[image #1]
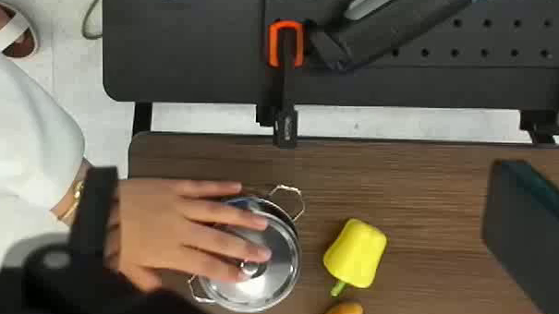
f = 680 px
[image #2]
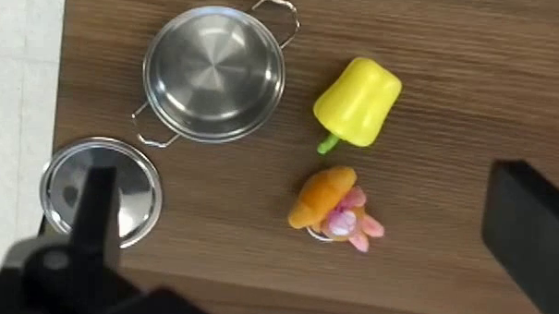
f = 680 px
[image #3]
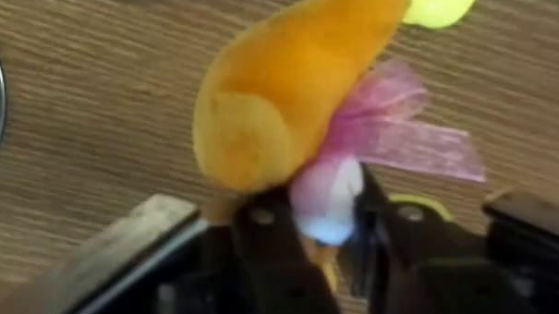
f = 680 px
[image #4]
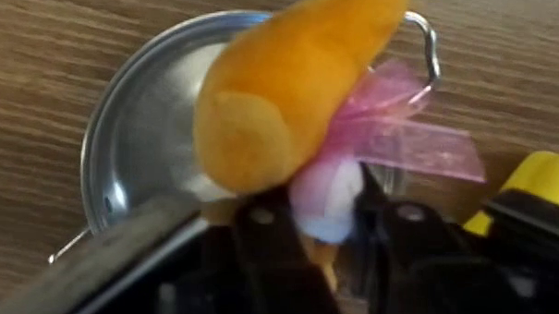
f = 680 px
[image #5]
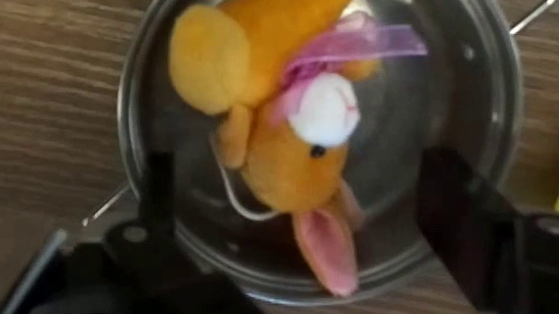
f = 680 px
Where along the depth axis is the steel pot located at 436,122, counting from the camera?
approx. 21.3 centimetres

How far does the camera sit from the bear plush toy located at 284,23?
approx. 16.5 centimetres

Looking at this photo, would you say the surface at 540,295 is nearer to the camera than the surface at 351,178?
yes

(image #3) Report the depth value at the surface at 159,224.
approx. 12.2 centimetres

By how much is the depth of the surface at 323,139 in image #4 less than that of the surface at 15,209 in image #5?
5.2 centimetres

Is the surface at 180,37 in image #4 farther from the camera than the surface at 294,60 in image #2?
no

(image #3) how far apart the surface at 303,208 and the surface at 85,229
approx. 16.1 centimetres

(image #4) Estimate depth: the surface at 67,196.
approx. 24.4 centimetres

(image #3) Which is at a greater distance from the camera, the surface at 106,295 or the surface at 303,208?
the surface at 303,208

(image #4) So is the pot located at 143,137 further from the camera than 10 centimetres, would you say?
yes

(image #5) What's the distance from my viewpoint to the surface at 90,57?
approx. 20.1 centimetres

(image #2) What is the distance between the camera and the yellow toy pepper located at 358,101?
approx. 49.2 centimetres

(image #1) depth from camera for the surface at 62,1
approx. 131.0 centimetres

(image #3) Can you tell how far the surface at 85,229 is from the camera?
approx. 28.0 centimetres

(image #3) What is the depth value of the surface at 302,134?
approx. 14.3 centimetres

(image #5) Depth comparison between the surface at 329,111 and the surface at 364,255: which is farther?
the surface at 364,255

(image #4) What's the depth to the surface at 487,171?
approx. 27.0 centimetres

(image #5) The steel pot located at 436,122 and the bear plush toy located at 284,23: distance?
approx. 7.0 centimetres

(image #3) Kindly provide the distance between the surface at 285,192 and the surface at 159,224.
approx. 3.3 centimetres

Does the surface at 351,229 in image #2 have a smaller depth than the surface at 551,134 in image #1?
yes

